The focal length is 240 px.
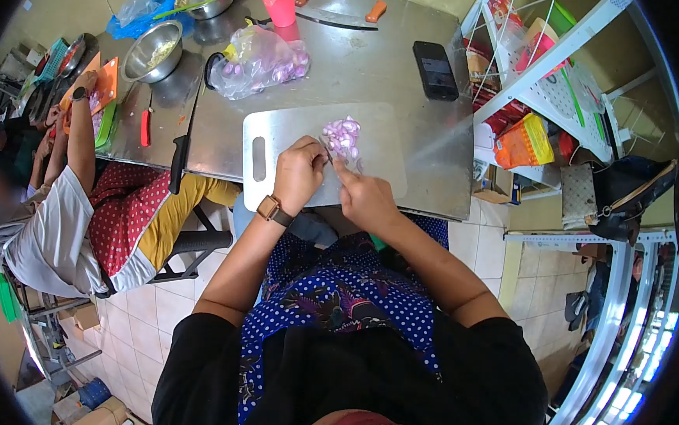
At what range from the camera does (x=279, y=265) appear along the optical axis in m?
0.532

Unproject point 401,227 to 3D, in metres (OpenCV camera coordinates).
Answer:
(0.090, 0.022, 0.339)

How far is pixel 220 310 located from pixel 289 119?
0.357 metres

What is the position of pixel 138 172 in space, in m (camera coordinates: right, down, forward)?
(-0.711, -0.137, 0.619)

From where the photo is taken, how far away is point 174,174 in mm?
384

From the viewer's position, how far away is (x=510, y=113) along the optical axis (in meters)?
0.534

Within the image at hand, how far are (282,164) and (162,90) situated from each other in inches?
16.93

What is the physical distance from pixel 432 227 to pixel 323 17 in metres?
0.612

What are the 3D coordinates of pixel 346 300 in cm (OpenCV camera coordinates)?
(0.8, 9.7, 25.1)

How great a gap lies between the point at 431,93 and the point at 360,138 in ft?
0.635

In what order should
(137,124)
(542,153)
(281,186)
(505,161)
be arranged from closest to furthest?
(281,186) → (137,124) → (542,153) → (505,161)

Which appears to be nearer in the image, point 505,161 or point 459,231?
point 505,161

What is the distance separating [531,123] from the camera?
485 millimetres

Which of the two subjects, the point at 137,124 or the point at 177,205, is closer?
the point at 137,124

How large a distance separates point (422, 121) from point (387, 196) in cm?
19.8

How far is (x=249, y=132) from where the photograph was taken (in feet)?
1.353

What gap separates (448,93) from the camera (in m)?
0.426

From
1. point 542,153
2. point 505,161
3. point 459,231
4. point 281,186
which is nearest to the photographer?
point 281,186

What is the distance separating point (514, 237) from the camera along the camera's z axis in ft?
3.813

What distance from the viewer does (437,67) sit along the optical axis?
42.7 cm

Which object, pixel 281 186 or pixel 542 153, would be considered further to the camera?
pixel 542 153

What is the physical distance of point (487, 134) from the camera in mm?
639

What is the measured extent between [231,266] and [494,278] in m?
1.379
